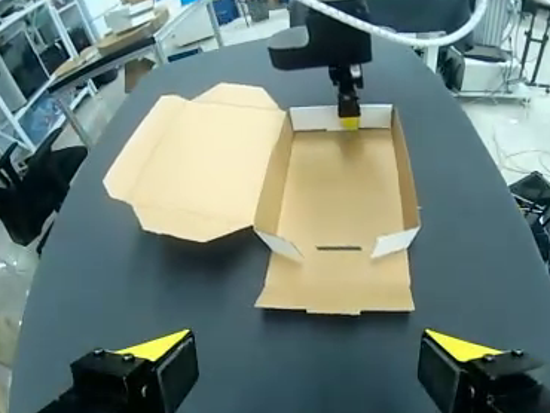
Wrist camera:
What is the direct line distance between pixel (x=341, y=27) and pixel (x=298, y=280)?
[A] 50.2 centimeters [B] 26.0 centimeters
[B] 26.0 centimeters
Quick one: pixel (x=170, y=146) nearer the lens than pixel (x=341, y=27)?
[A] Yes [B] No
[B] No
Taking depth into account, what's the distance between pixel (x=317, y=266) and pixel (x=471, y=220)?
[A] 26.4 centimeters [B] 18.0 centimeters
[B] 18.0 centimeters
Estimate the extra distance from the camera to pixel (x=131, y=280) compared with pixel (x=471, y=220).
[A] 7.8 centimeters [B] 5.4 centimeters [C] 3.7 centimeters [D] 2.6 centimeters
[B] 5.4 centimeters
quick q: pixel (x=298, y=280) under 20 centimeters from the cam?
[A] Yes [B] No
[B] No
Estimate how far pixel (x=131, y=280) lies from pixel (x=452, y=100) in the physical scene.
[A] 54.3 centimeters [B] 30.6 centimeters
[A] 54.3 centimeters
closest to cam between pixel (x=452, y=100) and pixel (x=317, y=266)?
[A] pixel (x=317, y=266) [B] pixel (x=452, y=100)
[A] pixel (x=317, y=266)
